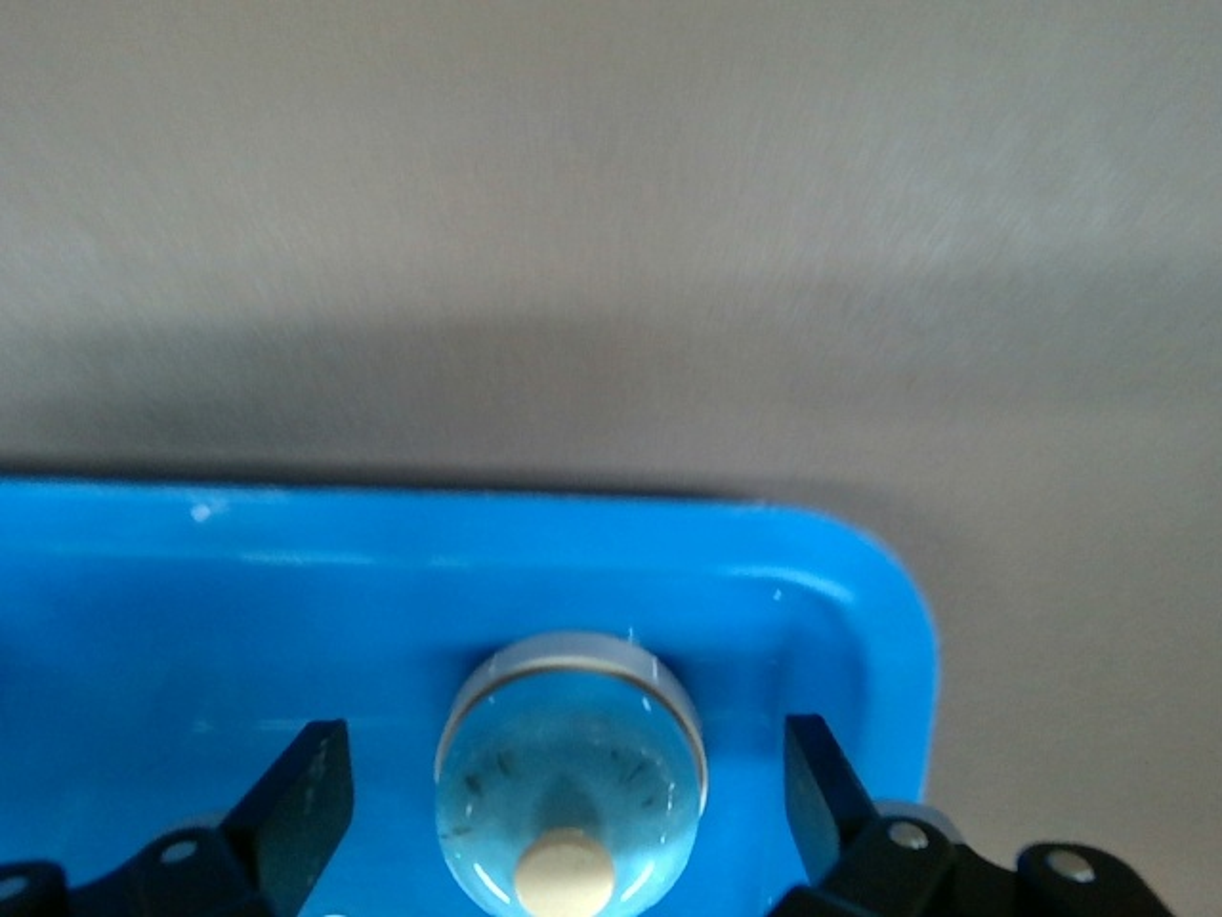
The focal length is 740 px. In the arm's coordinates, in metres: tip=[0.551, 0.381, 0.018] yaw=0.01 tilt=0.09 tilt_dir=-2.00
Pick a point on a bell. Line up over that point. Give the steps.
Bell: at (569, 770)
Going straight down, the gripper lands at: (566, 730)
Error right in the picture ≈ 0.003 m
Error up in the picture ≈ 0.003 m
Picture right, in the arm's axes = (cos(yaw), sin(yaw)) = (cos(0.01), sin(0.01)) = (1.000, 0.010)
Picture up, in the arm's axes = (-sin(yaw), cos(yaw)) = (-0.010, 1.000)
Move = error right · picture right + error up · picture up = 0.003 · (1.000, 0.010) + 0.003 · (-0.010, 1.000) = (0.003, 0.003) m
New position = tip + move = (0.551, 0.381) + (0.003, 0.003) = (0.554, 0.384) m
Distance to move = √(0.003² + 0.003²) = 0.004 m
Lined up before the move (within 0.02 m)? 0.004 < 0.02, so yes
